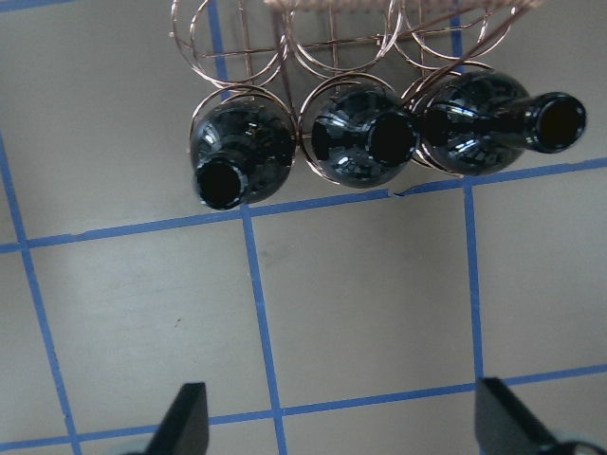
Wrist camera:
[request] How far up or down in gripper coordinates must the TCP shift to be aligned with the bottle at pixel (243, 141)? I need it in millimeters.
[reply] up by 98 mm
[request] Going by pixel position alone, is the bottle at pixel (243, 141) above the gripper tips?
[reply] yes
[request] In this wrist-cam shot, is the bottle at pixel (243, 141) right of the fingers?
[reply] no
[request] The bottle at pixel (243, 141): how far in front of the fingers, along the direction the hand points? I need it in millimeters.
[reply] 91 mm
